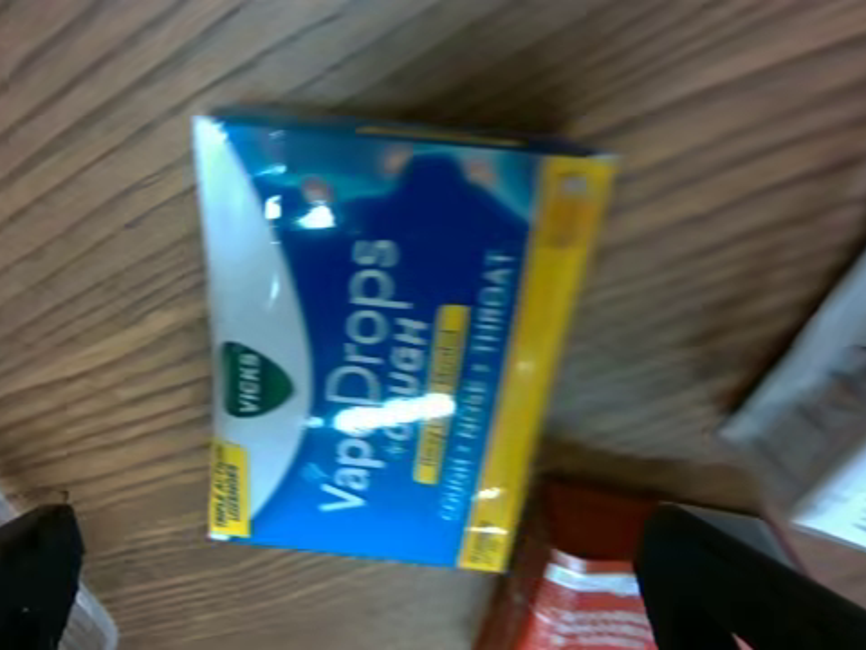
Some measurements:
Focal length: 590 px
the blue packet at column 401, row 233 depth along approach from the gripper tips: 4.3 centimeters
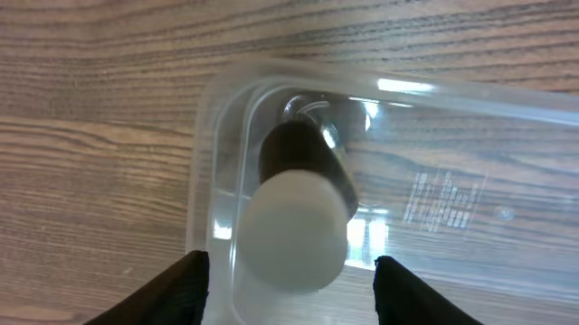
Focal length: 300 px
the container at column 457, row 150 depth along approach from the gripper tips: 9.0 centimeters
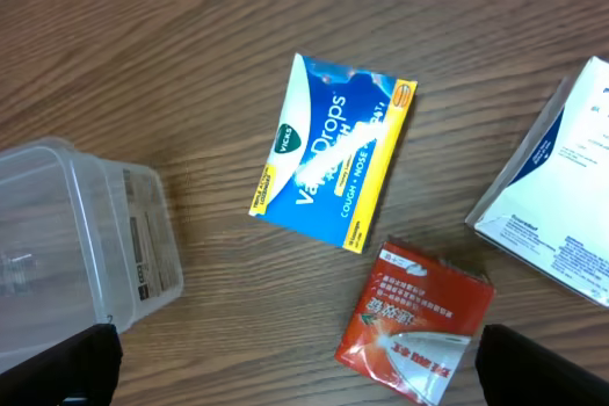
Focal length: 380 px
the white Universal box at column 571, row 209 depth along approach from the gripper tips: 11.2 centimeters
